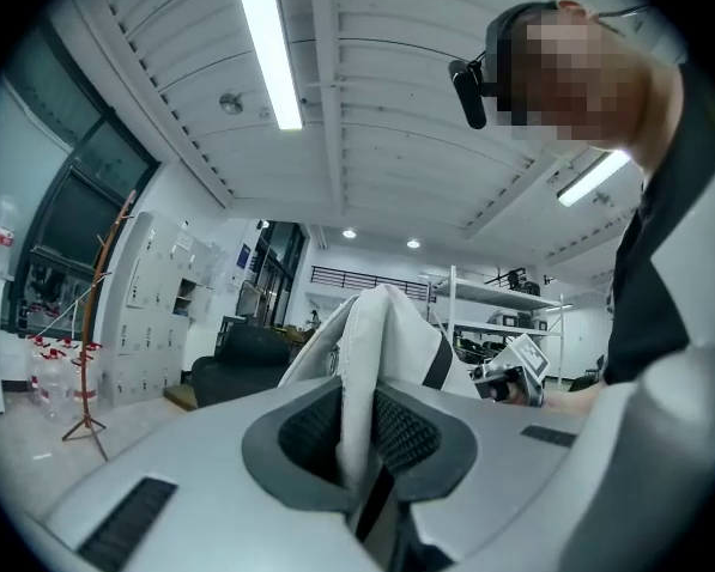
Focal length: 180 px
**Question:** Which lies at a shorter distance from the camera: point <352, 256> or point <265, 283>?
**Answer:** Point <265, 283>

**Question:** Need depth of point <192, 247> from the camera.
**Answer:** 5.4ft

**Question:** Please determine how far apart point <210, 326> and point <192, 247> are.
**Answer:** 3.6ft

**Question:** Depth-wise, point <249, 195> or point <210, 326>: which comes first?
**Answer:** Point <210, 326>

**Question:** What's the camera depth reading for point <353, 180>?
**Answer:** 6.8ft

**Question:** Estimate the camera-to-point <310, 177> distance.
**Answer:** 6.9ft

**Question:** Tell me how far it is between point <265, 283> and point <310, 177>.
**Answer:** 12.7ft

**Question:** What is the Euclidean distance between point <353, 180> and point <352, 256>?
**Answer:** 16.6ft

